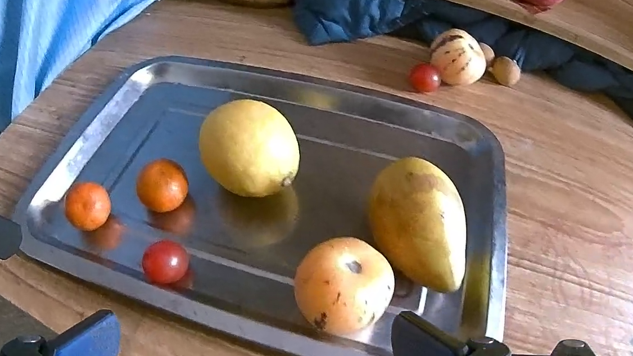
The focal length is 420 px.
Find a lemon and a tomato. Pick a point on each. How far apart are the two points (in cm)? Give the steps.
Lemon: at (249, 144), depth ≈ 23.0 cm
Tomato: at (164, 261), depth ≈ 21.9 cm
Gap in the image plane ≈ 7.7 cm
Depth gap = 23.0 - 21.9 = 1.1 cm
Distance = sqrt(gap in the image plane^2 + depth gap^2) = sqrt(7.7^2 + 1.1^2) = 7.8 cm
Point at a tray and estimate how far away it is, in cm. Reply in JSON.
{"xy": [245, 248], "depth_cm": 24.4}
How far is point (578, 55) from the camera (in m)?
0.30
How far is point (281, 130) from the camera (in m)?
0.24
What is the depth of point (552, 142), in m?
0.28
